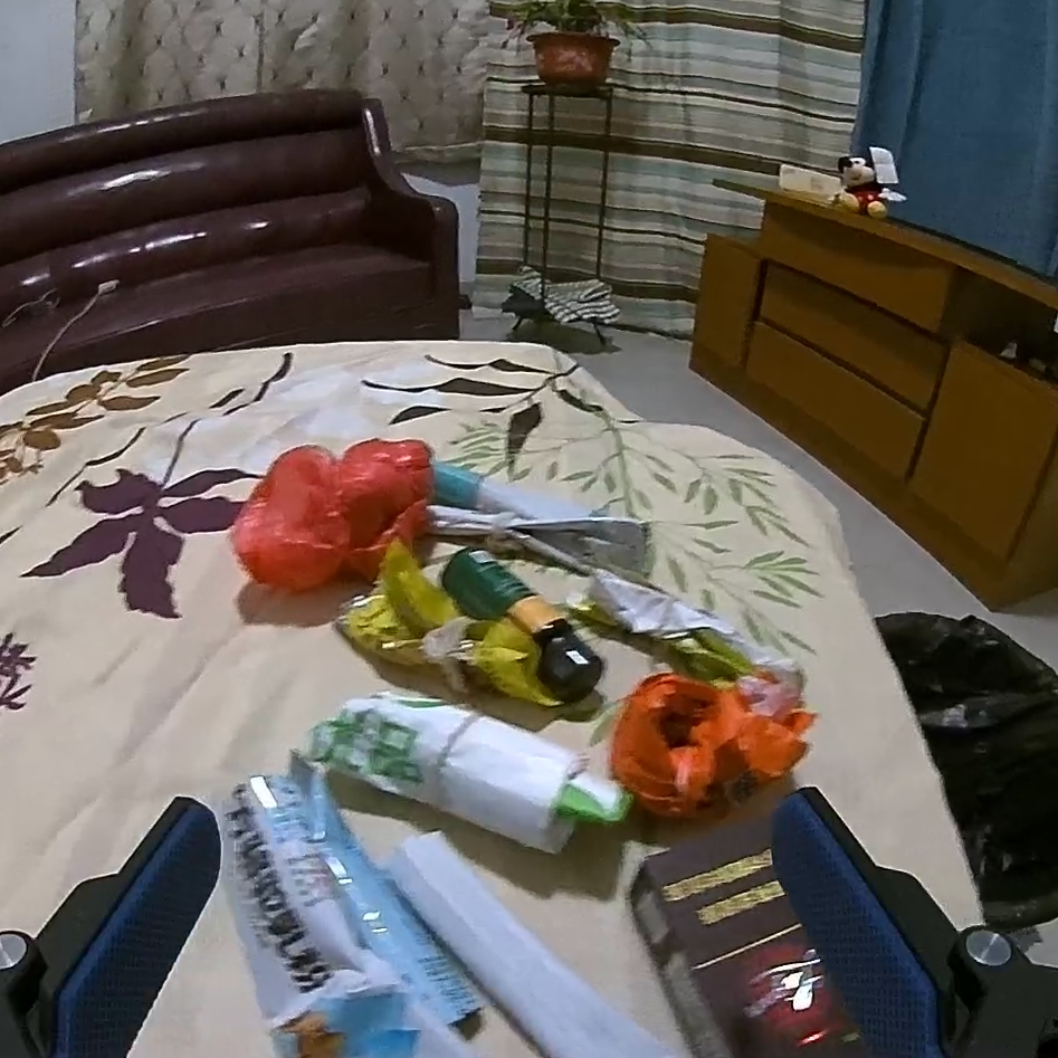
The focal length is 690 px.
Prompt: If a laser pointer's dot moved from the white sachet at <541, 993> to the blue-white pouch on a screen displaying this picture, would it travel right or left?
(A) right (B) left
Response: B

Prompt: After a quarter turn to the left, which edge would the wooden cabinet at <909, 368> be closer to, the top or bottom?
(A) top (B) bottom
Response: A

Prompt: Would the blue-white pouch appear on the left or right if this photo were shown mirrored?
(A) right (B) left
Response: A

Prompt: If this photo were printed as a transparency, would the orange bag at <697, 742> appear on the right or left when viewed face-up?
(A) left (B) right
Response: B

